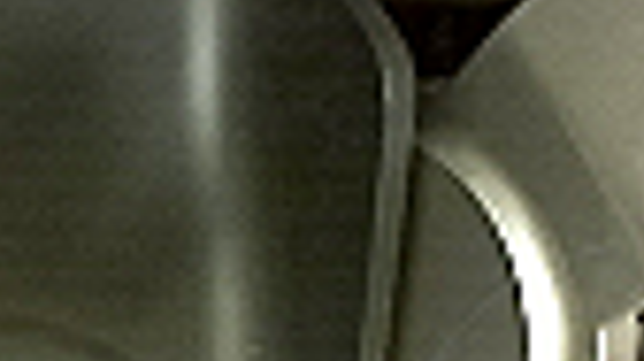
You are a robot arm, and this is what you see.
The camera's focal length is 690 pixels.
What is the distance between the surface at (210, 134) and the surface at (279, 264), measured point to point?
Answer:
about 4.6 centimeters
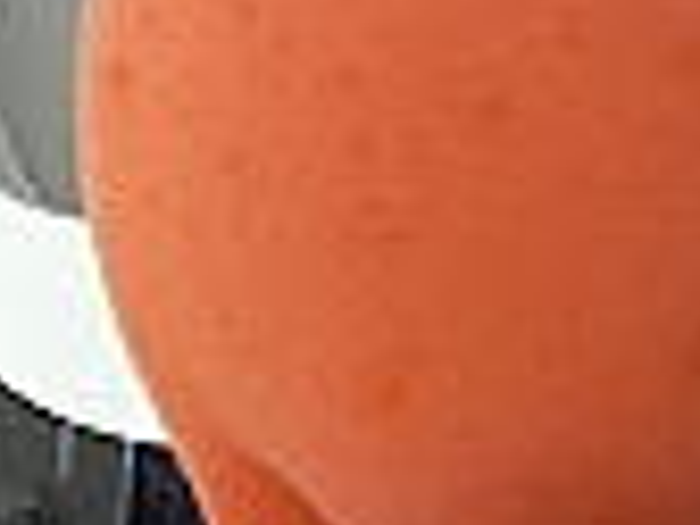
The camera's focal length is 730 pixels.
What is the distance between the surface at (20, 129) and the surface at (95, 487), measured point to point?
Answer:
about 84.4 centimeters
